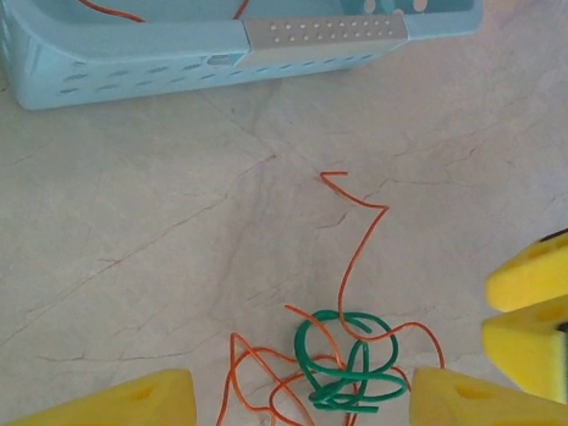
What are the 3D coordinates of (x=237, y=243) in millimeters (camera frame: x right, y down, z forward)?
(-22, 15, 232)

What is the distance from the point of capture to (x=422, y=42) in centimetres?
33.6

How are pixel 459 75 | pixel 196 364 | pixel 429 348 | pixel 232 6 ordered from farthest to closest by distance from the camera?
pixel 459 75 > pixel 429 348 > pixel 232 6 > pixel 196 364

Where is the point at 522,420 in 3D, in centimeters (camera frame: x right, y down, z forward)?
(3.5, 3.0, 6.9)

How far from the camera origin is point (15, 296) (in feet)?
0.59

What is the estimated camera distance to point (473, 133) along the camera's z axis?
0.35 metres

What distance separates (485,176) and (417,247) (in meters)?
0.10

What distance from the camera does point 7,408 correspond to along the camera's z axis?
0.565 feet

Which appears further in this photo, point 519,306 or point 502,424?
point 519,306

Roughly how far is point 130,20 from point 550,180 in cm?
35.8

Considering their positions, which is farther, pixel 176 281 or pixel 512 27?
pixel 512 27

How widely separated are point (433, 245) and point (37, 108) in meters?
0.23

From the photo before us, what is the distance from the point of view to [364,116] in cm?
29.3

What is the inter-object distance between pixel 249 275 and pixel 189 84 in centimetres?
9.3

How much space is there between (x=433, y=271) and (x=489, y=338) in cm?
12.7

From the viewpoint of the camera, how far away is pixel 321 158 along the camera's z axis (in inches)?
10.61

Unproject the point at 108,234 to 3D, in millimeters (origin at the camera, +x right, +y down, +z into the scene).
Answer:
(-73, 9, 201)

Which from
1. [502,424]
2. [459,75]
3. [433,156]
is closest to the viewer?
[502,424]

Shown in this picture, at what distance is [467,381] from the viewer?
0.08 m

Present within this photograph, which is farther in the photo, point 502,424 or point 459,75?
point 459,75

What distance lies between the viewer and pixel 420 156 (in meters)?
0.32

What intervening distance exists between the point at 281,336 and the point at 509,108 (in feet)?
0.92

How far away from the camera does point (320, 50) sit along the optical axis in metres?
0.17
